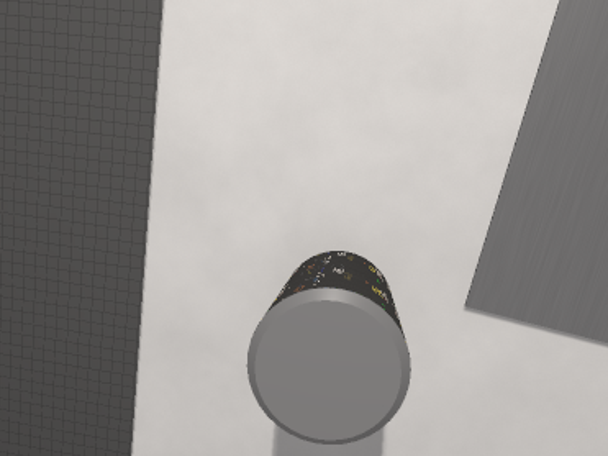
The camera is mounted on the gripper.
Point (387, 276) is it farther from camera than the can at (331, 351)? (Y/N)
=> Y
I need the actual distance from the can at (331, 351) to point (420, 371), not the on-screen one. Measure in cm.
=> approx 14.1 centimeters
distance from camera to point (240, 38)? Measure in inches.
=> About 12.7 inches.
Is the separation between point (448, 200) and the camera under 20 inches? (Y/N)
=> Y
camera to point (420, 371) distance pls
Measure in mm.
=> The camera is 329 millimeters from point (420, 371).
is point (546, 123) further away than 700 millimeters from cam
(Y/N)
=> N
